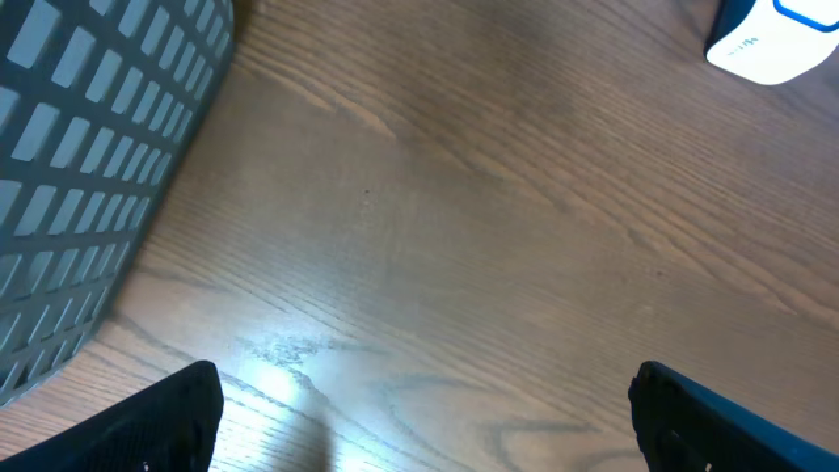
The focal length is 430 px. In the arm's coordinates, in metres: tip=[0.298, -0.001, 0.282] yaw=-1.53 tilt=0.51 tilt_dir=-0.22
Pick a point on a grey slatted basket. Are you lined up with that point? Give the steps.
Grey slatted basket: at (114, 64)
Where the gripper would land: (373, 285)
Error right in the picture ≈ -0.138 m
Error up in the picture ≈ 0.124 m
Picture right, in the arm's axes = (cos(yaw), sin(yaw)) = (cos(-1.53), sin(-1.53)) = (0.041, -0.999)
Picture up, in the arm's axes = (-sin(yaw), cos(yaw)) = (0.999, 0.041)
Move = error right × picture right + error up × picture up = -0.138 × (0.041, -0.999) + 0.124 × (0.999, 0.041) = (0.118, 0.143) m
Target = tip + move = (0.298, -0.001) + (0.118, 0.143) = (0.416, 0.142) m
Length of the move = √(0.118² + 0.143²) = 0.185 m
Lined up (within 0.02 m)? 0.185 ≥ 0.02, so no
